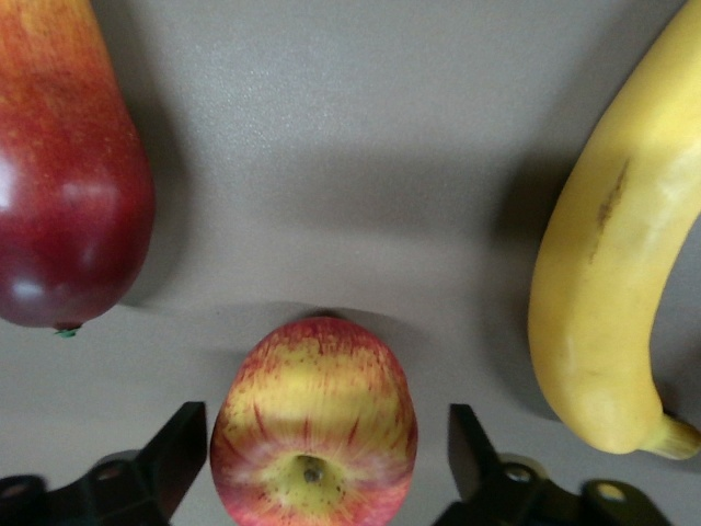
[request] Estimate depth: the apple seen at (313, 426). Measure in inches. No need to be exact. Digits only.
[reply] 5
